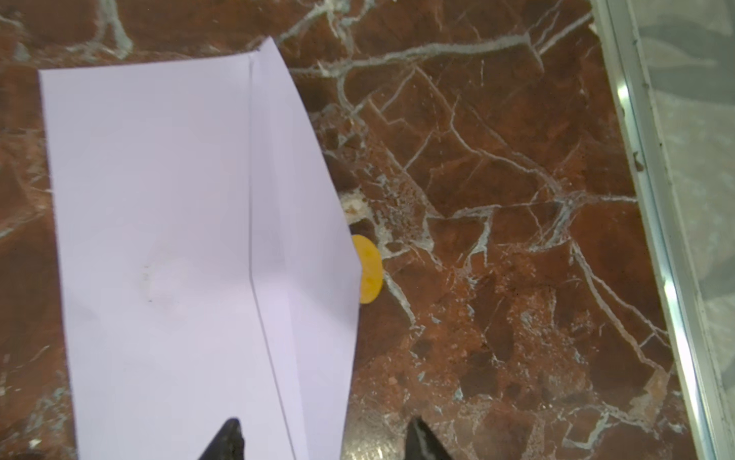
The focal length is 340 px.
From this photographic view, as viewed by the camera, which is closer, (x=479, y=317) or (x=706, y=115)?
(x=479, y=317)

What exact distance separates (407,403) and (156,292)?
146 mm

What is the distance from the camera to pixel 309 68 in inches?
7.44

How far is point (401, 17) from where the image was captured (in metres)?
0.204

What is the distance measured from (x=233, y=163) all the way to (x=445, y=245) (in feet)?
0.411

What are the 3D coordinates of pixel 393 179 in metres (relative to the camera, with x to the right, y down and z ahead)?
(0.013, -0.027, 0.197)

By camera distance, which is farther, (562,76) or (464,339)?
(562,76)

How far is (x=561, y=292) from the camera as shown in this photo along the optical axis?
218mm

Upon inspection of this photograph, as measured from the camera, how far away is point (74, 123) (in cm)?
15.7

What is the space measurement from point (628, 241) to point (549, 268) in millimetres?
55

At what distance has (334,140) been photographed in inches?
7.48

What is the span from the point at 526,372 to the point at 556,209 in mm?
90

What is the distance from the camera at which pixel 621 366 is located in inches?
8.83

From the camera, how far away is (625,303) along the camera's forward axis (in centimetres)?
22.8

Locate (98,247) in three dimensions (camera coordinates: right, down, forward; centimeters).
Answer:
(-13.8, 0.9, 15.7)

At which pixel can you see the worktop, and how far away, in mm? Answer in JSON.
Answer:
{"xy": [505, 195], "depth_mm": 213}

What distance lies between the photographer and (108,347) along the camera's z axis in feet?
0.510

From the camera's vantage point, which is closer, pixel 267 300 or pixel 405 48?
pixel 267 300

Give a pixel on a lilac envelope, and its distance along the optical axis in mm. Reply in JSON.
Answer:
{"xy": [153, 248], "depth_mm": 163}
